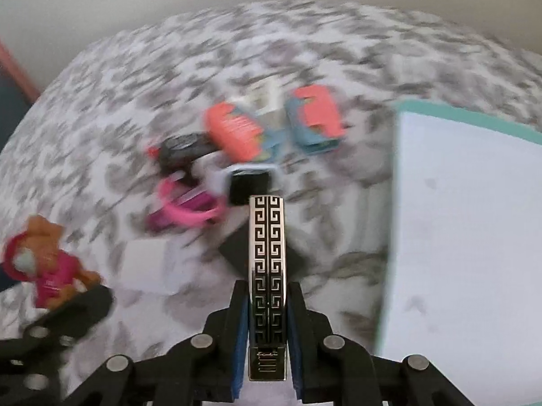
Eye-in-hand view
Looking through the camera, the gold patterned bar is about 12cm away.
